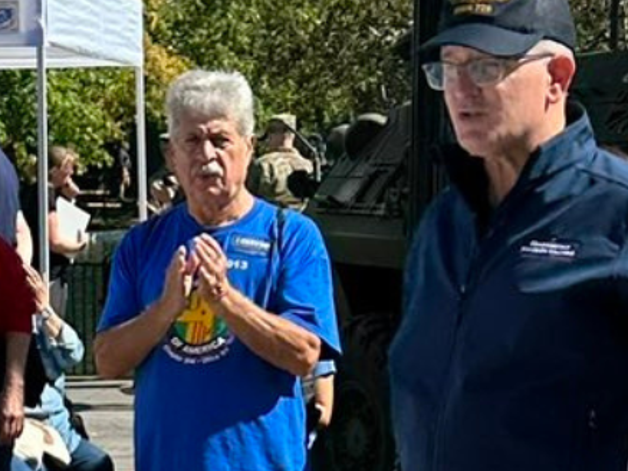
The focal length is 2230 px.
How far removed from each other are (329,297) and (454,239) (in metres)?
1.52

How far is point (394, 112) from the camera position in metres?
10.7

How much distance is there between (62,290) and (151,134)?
93.5 feet

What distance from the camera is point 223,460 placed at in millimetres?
5382

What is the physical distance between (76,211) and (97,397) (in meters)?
1.46

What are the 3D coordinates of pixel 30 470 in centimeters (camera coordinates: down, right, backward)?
(85, -102, -798)

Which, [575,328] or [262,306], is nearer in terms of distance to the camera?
[575,328]

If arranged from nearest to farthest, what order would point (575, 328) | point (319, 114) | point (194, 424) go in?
1. point (575, 328)
2. point (194, 424)
3. point (319, 114)

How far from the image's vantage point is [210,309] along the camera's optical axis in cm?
540

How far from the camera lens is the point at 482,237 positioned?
4.08 meters

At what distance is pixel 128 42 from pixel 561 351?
7.38 metres

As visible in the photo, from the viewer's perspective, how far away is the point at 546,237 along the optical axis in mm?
3855

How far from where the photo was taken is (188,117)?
18.3 feet

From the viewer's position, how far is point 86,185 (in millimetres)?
44329

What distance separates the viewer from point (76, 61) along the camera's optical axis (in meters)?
11.0

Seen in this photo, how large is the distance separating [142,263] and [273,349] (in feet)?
1.60

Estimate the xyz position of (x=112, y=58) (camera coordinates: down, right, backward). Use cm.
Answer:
(-86, -97, -1069)

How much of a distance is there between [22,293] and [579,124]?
343 cm

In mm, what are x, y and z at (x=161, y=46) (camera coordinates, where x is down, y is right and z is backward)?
(-3041, -2440, -35772)

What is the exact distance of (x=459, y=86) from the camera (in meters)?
4.09

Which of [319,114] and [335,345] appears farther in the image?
[319,114]

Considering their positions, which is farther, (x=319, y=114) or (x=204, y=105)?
(x=319, y=114)

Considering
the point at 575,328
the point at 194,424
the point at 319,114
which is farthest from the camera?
the point at 319,114
